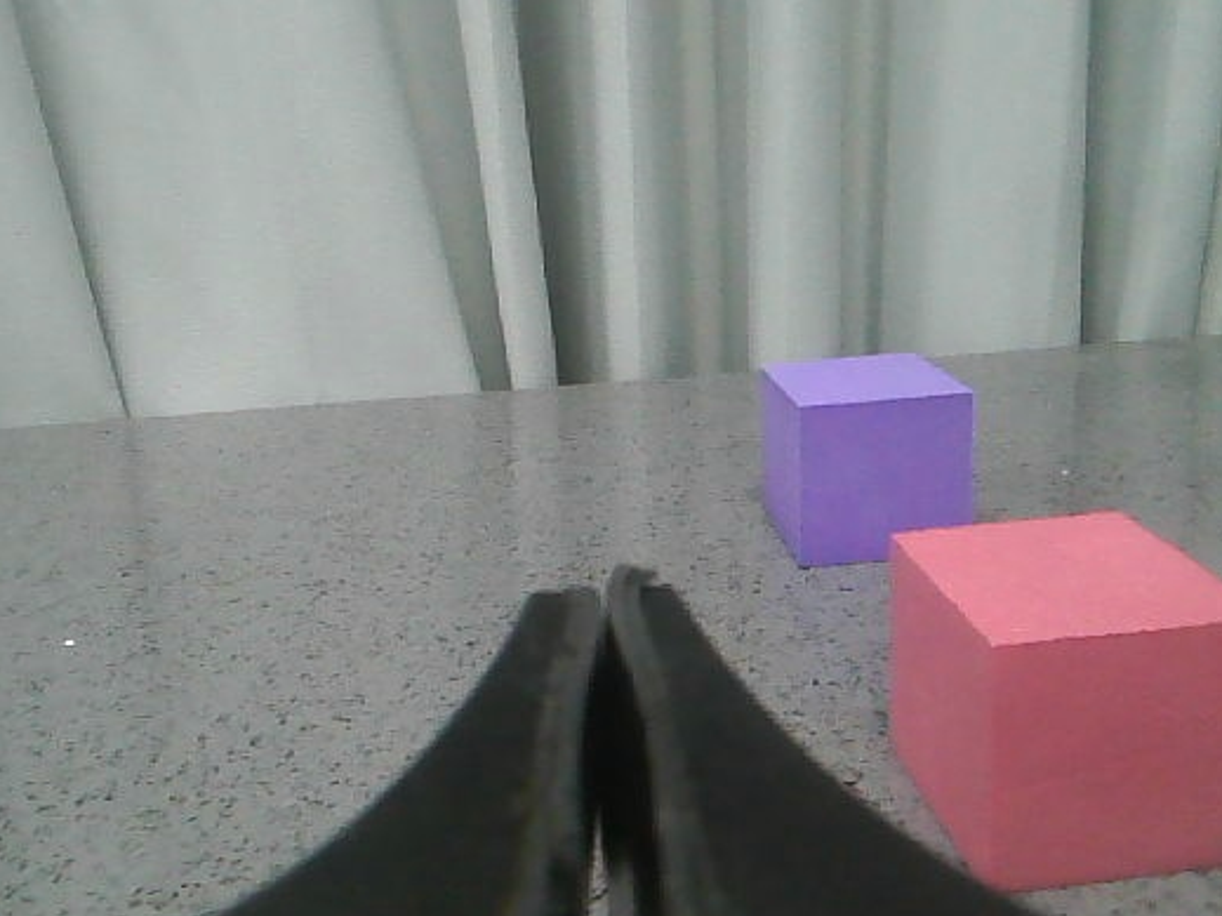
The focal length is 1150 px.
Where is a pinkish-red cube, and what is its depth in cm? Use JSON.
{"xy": [1079, 707], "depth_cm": 23.7}
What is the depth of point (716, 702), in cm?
9.1
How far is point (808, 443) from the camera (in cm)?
39.5
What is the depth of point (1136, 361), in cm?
63.7
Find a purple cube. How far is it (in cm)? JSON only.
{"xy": [865, 434], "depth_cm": 39.5}
